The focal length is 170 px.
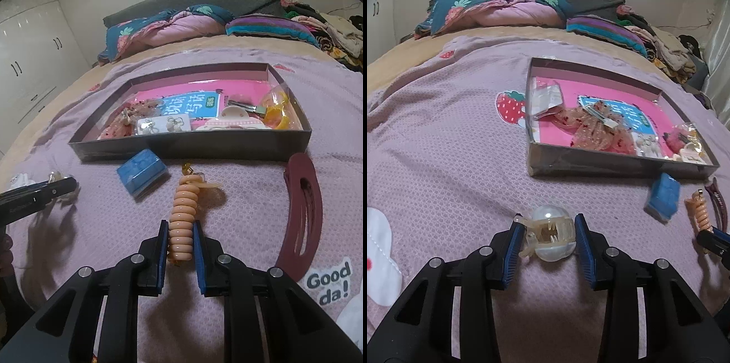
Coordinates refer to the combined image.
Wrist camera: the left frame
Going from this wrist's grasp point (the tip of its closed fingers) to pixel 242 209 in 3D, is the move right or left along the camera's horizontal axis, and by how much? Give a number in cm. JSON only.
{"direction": "right", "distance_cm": 5.0}

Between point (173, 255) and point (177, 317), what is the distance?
0.051 meters

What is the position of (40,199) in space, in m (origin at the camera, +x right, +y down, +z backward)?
(-0.137, 0.018, -0.124)

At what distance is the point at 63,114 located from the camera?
366mm

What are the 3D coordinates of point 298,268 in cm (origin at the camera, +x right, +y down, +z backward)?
(8.3, 6.2, -9.0)

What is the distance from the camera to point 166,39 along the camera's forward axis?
2.980ft

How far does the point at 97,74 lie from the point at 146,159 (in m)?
1.204

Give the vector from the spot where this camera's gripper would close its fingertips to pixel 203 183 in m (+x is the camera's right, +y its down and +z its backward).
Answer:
(0.018, -0.036, -0.008)

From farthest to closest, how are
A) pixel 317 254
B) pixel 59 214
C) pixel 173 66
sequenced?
pixel 173 66 → pixel 59 214 → pixel 317 254

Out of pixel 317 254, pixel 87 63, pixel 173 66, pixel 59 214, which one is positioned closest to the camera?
pixel 317 254

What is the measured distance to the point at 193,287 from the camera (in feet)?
0.352

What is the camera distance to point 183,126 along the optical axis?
19.5 centimetres

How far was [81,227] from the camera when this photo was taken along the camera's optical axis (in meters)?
0.162

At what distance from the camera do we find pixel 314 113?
17.4 cm

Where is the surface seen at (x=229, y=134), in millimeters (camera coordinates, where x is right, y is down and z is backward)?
(42, -41, -140)

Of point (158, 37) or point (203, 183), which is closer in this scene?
point (203, 183)

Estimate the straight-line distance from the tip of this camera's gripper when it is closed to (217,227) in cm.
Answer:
2.9

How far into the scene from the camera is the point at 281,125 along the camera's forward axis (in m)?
0.154

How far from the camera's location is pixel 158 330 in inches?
3.55

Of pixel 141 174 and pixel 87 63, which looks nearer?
pixel 141 174

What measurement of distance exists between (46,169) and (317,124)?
0.459 metres

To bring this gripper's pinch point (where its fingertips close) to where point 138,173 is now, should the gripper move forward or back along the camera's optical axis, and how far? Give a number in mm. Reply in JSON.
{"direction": "forward", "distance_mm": 25}

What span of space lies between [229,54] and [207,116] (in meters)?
0.374

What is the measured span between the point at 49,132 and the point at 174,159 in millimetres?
415

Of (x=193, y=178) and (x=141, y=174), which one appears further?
(x=141, y=174)

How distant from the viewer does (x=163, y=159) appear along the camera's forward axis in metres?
0.188

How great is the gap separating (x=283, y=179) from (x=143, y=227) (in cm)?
13.4
